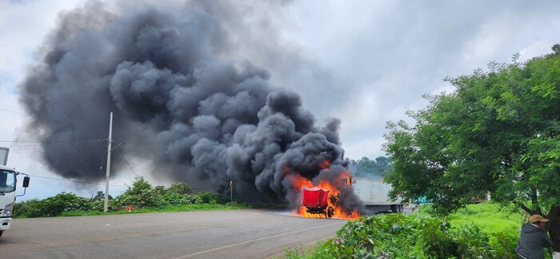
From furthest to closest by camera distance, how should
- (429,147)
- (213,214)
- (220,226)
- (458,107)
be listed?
(213,214) > (220,226) > (429,147) > (458,107)

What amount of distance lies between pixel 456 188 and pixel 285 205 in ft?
105

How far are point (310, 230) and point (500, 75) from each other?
1072 cm

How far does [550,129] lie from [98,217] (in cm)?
2072

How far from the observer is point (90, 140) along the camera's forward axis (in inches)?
1871

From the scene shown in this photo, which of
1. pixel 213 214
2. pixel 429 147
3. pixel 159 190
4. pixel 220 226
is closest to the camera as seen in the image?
pixel 429 147

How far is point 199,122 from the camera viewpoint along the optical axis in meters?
42.7

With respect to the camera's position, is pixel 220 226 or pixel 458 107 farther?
pixel 220 226

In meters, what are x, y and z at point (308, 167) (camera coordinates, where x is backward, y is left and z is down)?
(-31.00, -2.58, 3.42)

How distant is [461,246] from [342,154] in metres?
28.3

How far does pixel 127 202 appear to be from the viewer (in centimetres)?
2592

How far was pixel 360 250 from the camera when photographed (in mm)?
4234

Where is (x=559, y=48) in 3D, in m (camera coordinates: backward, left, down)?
(-10.94, -8.97, -2.59)

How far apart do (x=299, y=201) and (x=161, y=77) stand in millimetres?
28907

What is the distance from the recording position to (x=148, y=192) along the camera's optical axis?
26.9 meters

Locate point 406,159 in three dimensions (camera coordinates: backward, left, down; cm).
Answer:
(-786, -291, 68)

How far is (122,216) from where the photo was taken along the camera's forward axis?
19922mm

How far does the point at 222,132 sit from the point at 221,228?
3010 cm

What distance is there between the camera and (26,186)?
36.7ft

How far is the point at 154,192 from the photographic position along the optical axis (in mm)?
27906

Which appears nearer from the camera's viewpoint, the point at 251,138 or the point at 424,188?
the point at 424,188

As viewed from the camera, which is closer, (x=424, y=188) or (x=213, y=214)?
(x=424, y=188)

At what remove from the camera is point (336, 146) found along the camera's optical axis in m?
32.8
